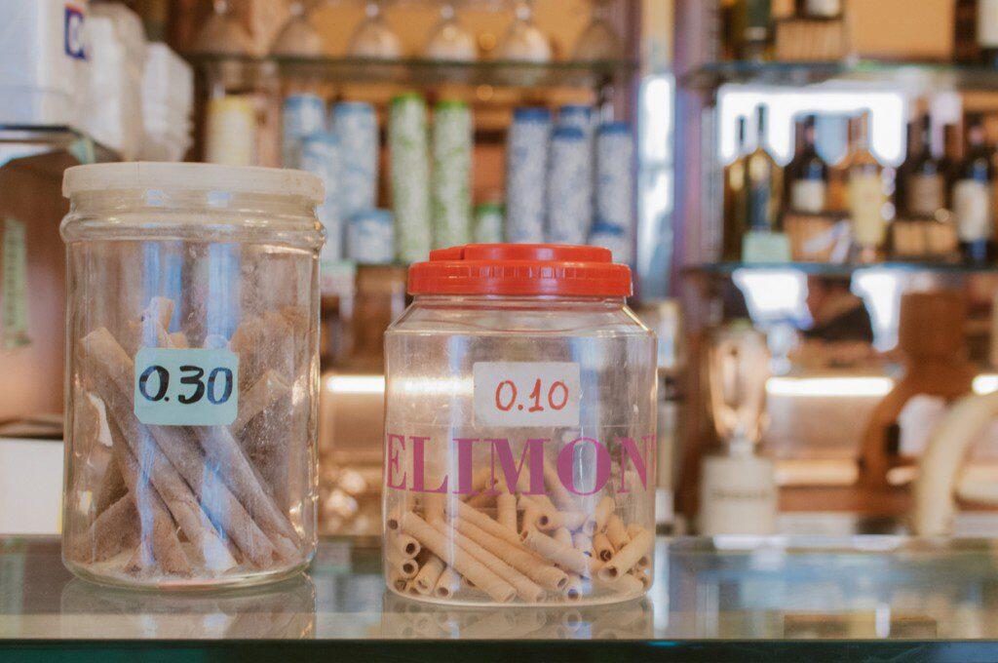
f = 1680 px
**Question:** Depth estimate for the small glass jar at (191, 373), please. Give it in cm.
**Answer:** 81.3 cm

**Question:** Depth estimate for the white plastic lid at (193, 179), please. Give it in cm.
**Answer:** 82.9 cm

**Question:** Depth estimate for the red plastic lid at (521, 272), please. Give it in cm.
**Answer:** 81.4 cm

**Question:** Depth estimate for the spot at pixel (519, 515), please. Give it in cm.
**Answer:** 80.9 cm

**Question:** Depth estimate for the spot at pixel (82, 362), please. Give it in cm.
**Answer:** 83.8 cm

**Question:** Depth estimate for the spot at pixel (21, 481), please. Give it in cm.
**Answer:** 99.0 cm

